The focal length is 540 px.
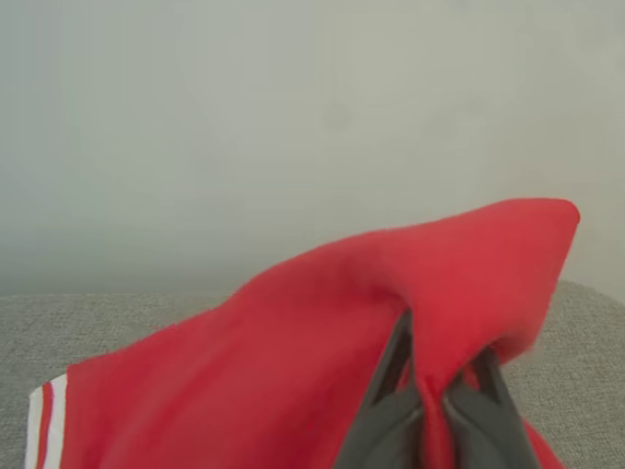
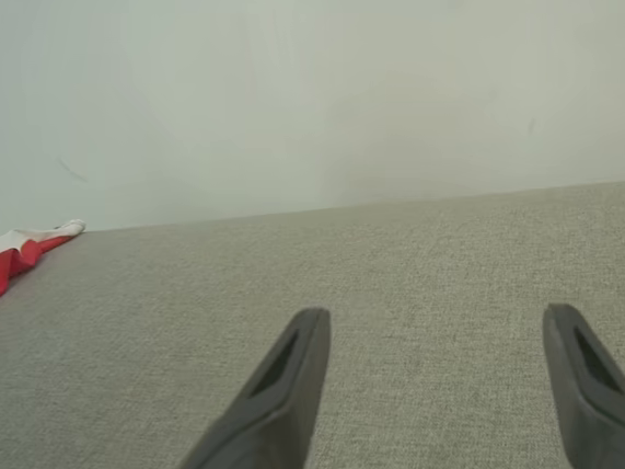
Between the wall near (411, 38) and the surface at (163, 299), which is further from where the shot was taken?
the wall near (411, 38)
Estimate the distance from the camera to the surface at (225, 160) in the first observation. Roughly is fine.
40 cm
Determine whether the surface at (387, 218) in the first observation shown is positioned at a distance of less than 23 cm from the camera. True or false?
false
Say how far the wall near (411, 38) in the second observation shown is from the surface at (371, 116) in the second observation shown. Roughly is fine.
8 cm
